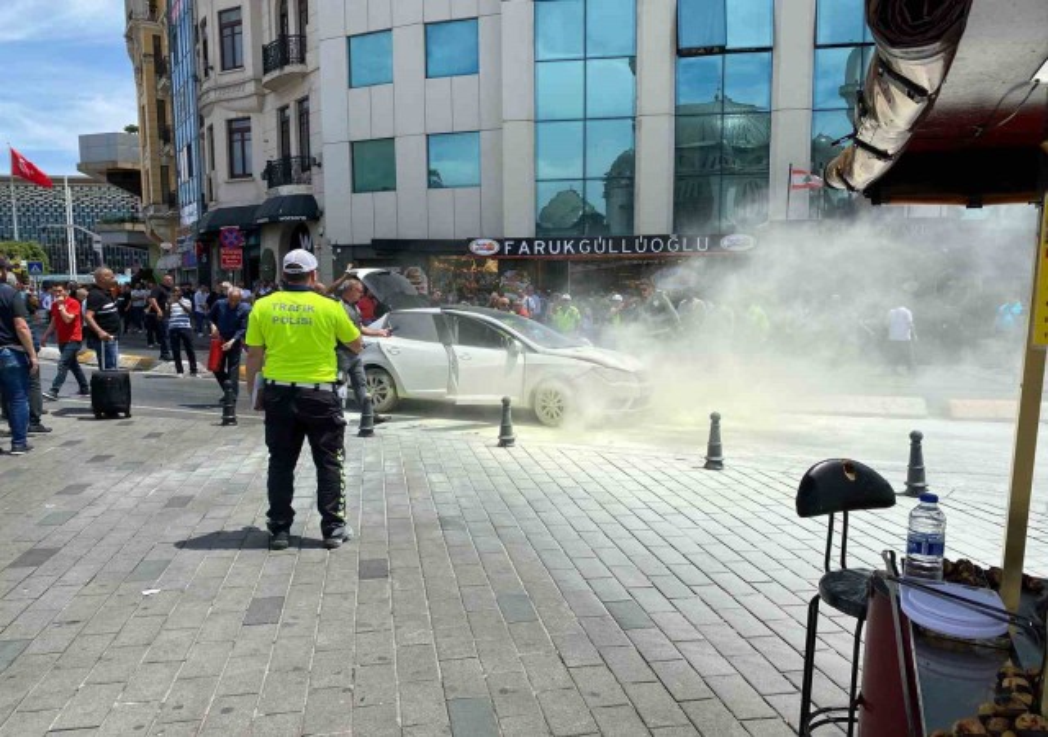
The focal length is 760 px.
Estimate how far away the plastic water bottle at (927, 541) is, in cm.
251.4
